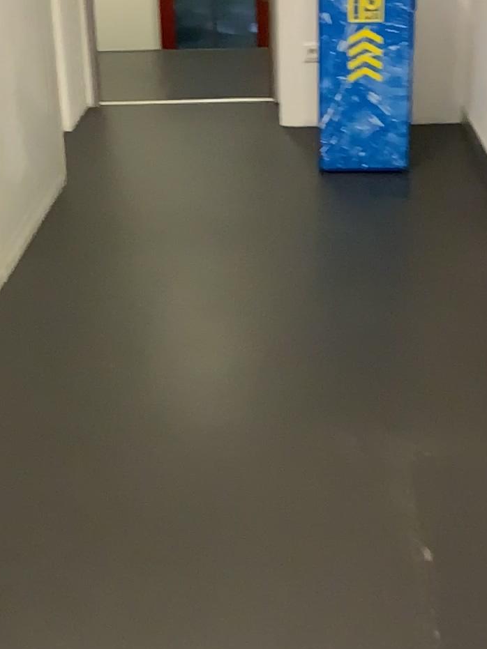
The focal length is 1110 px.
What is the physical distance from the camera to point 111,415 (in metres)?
2.82

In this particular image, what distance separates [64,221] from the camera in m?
4.04

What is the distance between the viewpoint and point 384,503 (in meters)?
2.48

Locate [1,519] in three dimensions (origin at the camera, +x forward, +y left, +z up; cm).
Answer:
(243, 52, -42)

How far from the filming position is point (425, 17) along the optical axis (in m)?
4.88

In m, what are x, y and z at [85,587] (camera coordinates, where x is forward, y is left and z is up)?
(2.24, 0.31, -0.51)

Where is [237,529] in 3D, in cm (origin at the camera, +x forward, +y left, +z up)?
(240, 1, -43)

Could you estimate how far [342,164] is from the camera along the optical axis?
441 cm

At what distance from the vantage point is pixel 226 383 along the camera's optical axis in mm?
2956

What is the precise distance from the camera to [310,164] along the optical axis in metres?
4.59

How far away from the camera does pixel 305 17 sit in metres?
4.69

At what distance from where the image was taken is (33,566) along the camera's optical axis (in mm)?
2294
